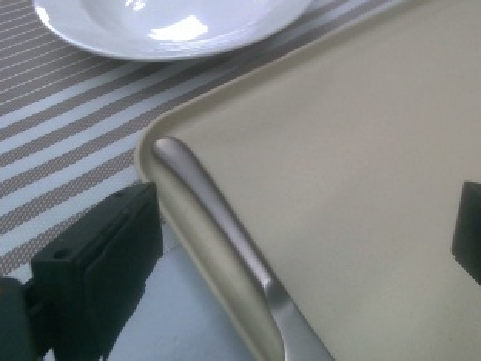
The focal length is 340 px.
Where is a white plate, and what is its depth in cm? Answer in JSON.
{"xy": [156, 25], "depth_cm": 26.5}
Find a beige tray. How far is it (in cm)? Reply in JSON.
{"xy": [444, 96], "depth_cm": 22.5}
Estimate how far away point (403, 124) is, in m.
0.211
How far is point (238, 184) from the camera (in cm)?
18.5
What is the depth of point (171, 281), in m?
0.158
